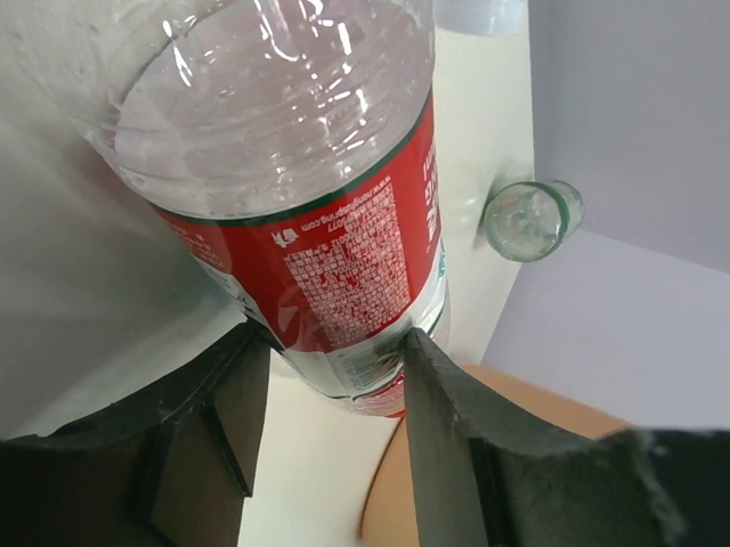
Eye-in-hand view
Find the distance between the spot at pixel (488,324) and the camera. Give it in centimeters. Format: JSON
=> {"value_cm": 64.3}
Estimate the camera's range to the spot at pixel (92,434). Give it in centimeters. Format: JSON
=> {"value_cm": 6.7}
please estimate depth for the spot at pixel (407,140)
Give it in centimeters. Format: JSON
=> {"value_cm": 8.6}
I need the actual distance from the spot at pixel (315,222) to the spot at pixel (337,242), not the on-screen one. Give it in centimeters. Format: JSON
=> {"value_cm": 0.7}
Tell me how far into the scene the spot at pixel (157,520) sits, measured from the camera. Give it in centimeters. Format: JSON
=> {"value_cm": 6.4}
